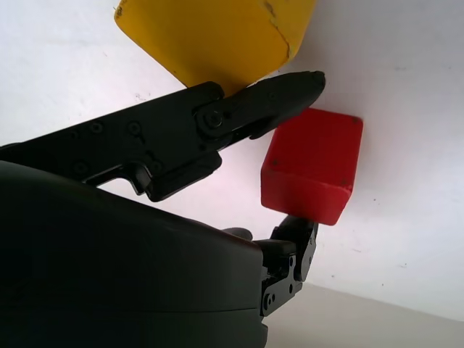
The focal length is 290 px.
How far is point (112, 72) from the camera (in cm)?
19.6
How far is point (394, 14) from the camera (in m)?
0.111
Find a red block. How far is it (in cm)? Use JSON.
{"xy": [311, 167], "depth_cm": 14.6}
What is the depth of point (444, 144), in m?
0.155
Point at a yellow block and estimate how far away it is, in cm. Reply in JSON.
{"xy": [217, 36], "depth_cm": 8.8}
